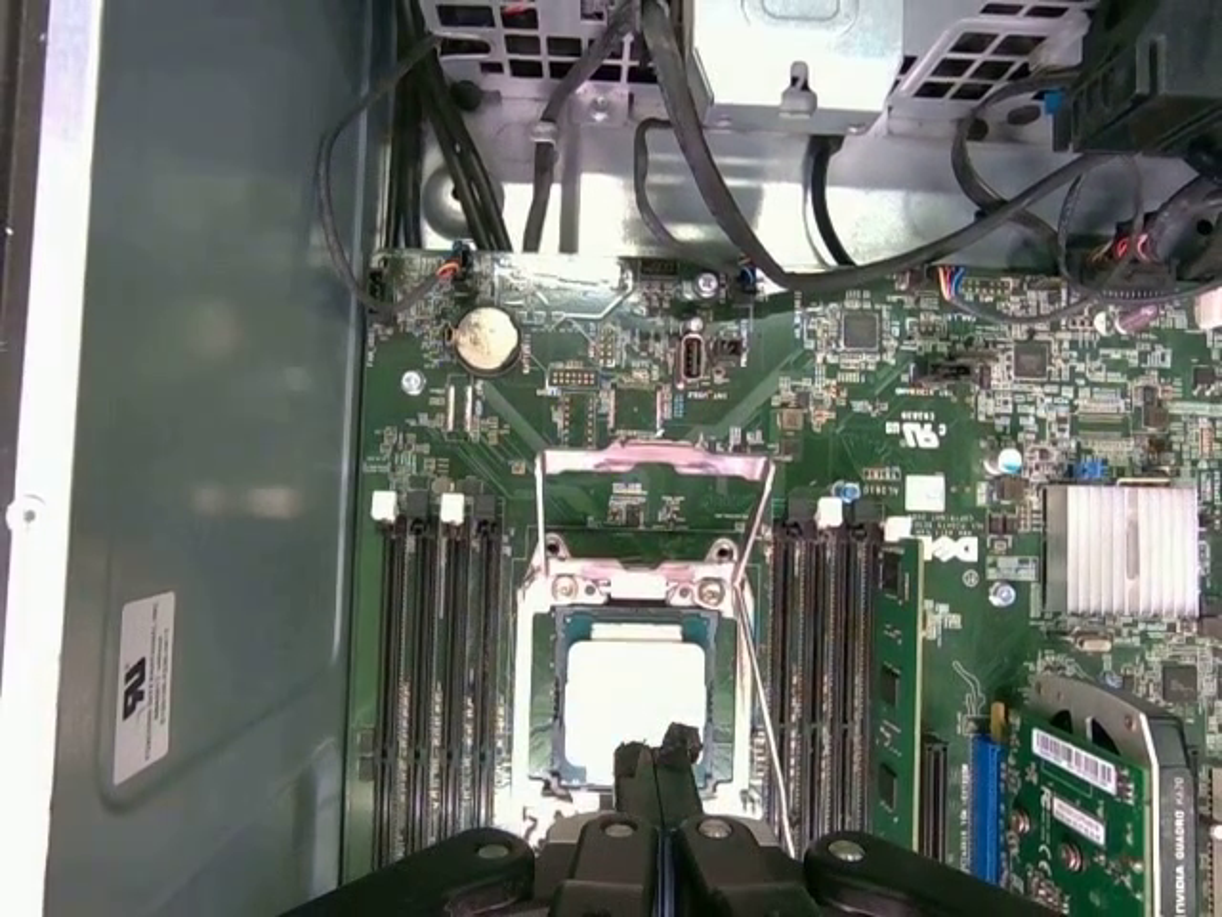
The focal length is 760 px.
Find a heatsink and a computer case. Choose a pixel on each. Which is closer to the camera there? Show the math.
Heatsink: pixel (1121, 547), depth: about 24.3 cm
Computer case: pixel (231, 383), depth: about 16.2 cm
Compare the depths: 16.2 < 24.3
Answer: computer case
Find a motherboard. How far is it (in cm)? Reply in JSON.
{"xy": [631, 409], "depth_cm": 24.9}
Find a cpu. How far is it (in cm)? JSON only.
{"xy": [631, 698], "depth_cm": 23.6}
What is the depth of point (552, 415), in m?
0.248
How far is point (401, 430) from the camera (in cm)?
24.6
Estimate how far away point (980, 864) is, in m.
0.242
